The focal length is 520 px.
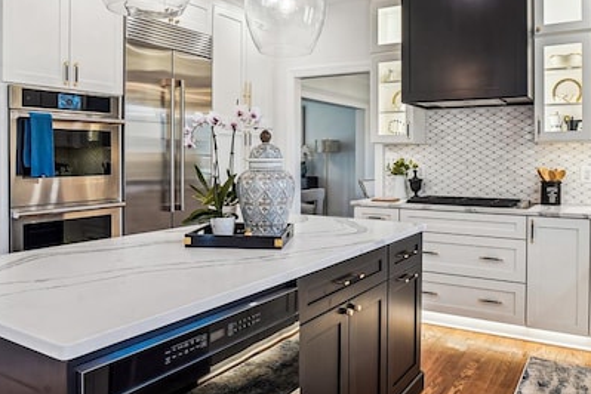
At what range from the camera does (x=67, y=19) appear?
340 centimetres

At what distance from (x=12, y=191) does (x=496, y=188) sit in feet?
11.6

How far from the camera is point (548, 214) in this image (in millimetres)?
3546

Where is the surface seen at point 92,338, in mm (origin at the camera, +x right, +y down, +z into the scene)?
(-414, 286, 1095)

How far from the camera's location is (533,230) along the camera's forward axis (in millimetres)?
3606

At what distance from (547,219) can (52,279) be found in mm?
3165

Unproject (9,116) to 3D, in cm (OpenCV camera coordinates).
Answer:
(-173, -49, 315)

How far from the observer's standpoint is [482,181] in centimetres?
430

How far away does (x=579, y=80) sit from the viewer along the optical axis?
3673 mm

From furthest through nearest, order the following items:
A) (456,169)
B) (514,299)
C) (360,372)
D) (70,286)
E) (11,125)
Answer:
(456,169), (514,299), (11,125), (360,372), (70,286)

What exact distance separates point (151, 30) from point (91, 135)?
99 centimetres

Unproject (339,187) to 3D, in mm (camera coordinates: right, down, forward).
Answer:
(732, -170, 8432)

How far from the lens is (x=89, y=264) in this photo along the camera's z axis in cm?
177

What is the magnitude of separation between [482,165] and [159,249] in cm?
311

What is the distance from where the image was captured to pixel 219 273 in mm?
1626

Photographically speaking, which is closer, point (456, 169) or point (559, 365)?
point (559, 365)

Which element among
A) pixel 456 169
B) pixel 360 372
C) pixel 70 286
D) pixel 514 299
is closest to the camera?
pixel 70 286

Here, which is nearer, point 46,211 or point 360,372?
point 360,372

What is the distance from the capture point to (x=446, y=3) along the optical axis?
12.6 feet

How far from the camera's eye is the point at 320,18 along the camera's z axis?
7.79 feet

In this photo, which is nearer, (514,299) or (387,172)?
(514,299)

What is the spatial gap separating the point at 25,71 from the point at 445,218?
3.05 meters

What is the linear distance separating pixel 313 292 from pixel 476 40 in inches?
109
